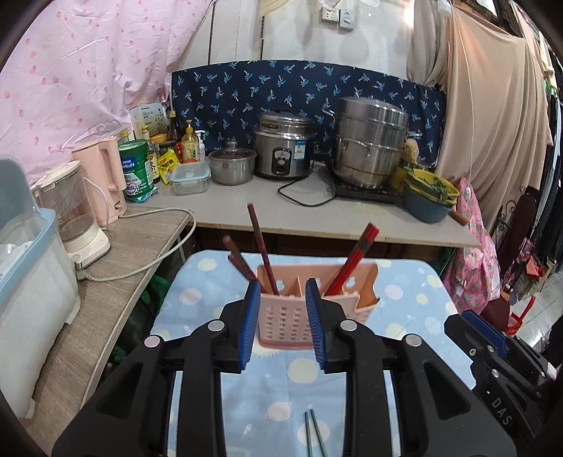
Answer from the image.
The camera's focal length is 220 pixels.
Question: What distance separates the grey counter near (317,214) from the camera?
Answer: The estimated depth of the grey counter near (317,214) from the camera is 25.7 inches.

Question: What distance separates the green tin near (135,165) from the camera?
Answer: The estimated depth of the green tin near (135,165) from the camera is 22.6 inches.

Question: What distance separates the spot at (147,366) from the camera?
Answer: The estimated depth of the spot at (147,366) from the camera is 2.0 inches.

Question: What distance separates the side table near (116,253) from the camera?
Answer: The estimated depth of the side table near (116,253) from the camera is 15.6 inches.

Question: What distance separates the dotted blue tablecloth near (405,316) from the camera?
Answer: The estimated depth of the dotted blue tablecloth near (405,316) from the camera is 15.0 inches.

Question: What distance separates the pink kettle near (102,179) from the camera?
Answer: The estimated depth of the pink kettle near (102,179) from the camera is 16.6 inches.

